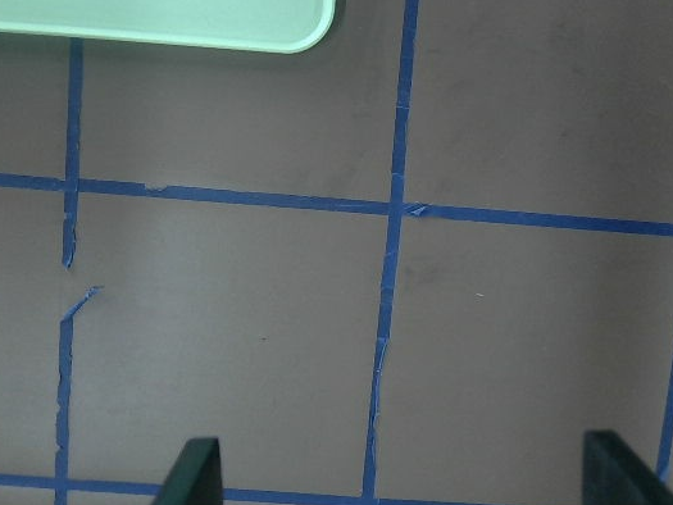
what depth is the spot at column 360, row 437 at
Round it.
Roughly 48 centimeters

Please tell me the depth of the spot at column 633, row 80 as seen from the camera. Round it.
Roughly 44 centimeters

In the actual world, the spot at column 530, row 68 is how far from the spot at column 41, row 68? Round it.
Roughly 36 centimeters

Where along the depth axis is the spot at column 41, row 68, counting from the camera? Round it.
Roughly 43 centimeters

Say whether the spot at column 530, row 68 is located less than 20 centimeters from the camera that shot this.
No

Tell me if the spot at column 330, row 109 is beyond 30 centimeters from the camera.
Yes

